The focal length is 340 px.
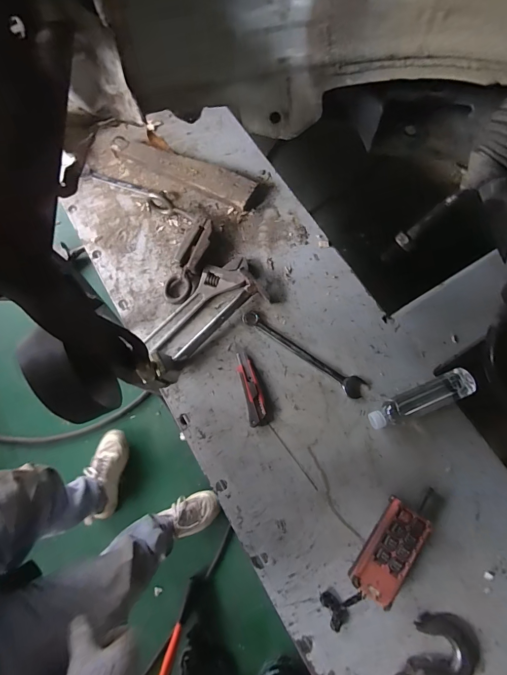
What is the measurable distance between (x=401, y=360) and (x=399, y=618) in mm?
461

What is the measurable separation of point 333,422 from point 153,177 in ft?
2.40

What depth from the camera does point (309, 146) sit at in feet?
4.36

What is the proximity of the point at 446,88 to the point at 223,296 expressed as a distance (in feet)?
1.68

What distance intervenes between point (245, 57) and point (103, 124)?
22.5 cm

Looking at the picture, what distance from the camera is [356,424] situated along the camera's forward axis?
0.69 metres

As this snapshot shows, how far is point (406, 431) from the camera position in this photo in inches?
26.20

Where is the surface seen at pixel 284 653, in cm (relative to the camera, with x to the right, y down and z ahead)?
(9.5, 96.7, 104.8)

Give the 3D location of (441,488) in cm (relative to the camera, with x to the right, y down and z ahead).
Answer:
(36.1, 29.0, 65.2)

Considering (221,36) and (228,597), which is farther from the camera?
(228,597)

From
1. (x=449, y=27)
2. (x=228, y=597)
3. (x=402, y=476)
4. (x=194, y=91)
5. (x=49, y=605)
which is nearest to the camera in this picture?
(x=449, y=27)

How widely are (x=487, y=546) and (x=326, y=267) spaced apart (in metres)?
0.63

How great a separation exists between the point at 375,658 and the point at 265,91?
89.0 centimetres

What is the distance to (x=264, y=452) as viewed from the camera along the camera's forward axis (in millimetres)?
683

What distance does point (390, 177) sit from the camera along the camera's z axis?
51.39 inches

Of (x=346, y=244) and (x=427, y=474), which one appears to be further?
(x=346, y=244)

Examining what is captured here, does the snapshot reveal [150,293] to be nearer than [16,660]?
No

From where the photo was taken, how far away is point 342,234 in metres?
1.46

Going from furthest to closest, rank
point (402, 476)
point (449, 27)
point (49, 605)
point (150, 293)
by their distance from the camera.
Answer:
1. point (150, 293)
2. point (402, 476)
3. point (49, 605)
4. point (449, 27)

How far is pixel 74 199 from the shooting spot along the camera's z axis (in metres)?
0.86

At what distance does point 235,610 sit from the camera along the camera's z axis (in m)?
1.06

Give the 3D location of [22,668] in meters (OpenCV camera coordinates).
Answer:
(-0.281, 0.403, 0.420)

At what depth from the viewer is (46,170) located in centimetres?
32.0
